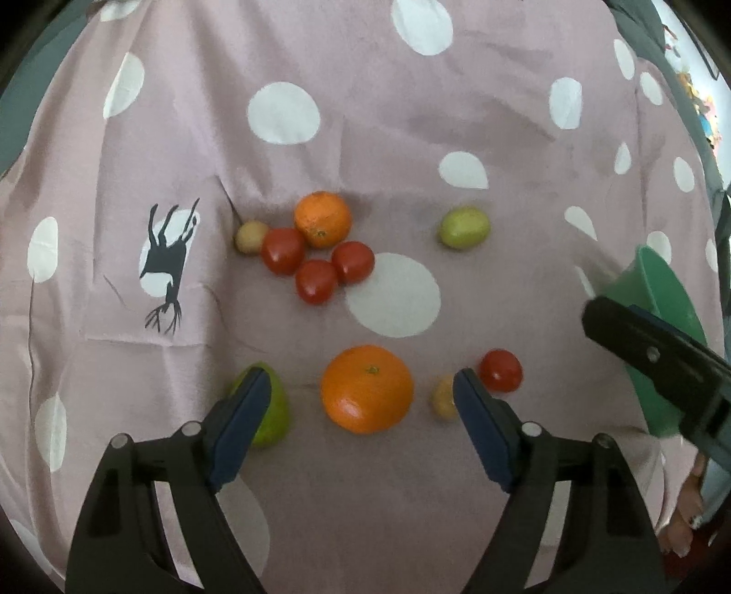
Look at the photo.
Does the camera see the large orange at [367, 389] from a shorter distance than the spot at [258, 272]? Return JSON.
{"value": true}
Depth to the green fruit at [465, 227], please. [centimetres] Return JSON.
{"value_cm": 20.5}
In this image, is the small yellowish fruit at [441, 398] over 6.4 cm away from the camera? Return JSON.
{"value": true}
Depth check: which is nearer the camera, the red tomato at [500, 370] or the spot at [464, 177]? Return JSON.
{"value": "red tomato at [500, 370]"}
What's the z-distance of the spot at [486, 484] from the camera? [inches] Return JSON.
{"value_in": 5.0}
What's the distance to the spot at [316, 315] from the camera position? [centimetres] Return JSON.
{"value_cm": 17.4}
